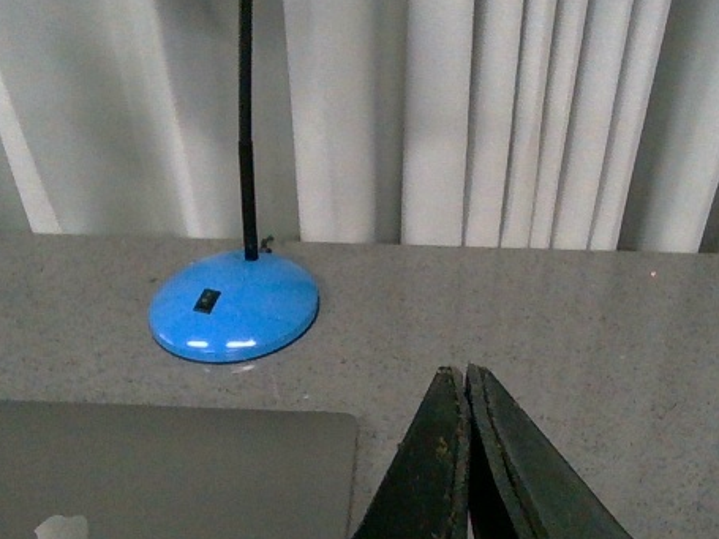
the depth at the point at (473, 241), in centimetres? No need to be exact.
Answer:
63
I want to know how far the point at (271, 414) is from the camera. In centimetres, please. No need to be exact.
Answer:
43
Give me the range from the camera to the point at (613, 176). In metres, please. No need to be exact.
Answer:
0.57
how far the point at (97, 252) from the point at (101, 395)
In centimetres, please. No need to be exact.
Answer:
21
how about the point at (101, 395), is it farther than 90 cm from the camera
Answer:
nope
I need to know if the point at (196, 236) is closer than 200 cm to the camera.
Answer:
yep
